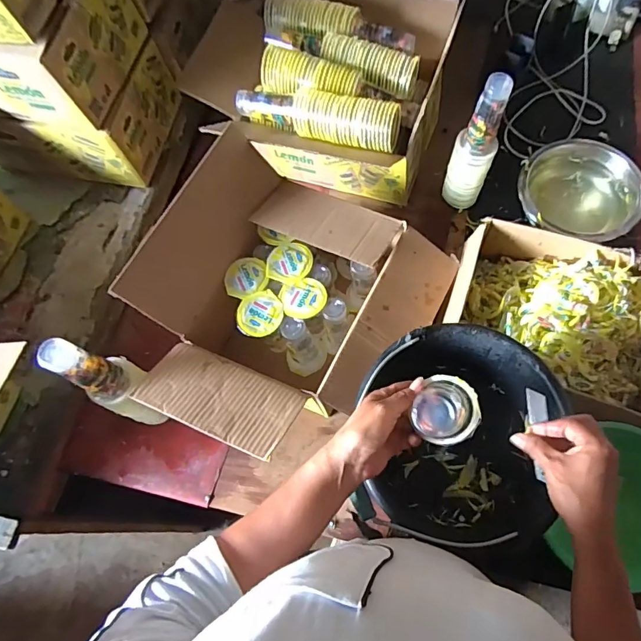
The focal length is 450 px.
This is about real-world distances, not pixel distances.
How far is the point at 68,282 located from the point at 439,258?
686 millimetres

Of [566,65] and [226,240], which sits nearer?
[226,240]

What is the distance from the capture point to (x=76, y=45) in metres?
0.808

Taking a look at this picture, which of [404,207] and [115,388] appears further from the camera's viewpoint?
[404,207]

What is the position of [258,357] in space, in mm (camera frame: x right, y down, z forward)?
(-115, 76, 880)

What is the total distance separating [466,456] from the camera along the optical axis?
1.938 ft

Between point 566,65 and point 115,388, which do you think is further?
point 566,65

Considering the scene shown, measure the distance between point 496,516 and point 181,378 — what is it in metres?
0.487

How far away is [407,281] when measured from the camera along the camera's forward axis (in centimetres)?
74.0

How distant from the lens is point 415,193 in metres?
0.931

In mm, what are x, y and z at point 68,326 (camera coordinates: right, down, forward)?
(-445, 19, 868)

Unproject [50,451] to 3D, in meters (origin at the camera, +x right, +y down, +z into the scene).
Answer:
(-0.453, 0.229, 0.800)

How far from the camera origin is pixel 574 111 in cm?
94.8

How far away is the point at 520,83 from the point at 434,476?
0.874m

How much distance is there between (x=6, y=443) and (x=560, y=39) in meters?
1.323

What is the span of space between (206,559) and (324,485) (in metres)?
0.122

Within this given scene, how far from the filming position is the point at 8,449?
0.776 meters

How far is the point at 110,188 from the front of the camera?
990mm

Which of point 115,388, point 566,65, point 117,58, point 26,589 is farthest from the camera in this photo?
point 26,589

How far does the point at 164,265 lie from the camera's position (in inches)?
28.06

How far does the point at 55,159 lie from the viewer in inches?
38.48

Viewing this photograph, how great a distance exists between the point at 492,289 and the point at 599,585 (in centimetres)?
51.4

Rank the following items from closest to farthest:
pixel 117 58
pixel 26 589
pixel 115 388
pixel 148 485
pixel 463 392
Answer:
pixel 463 392, pixel 115 388, pixel 148 485, pixel 117 58, pixel 26 589
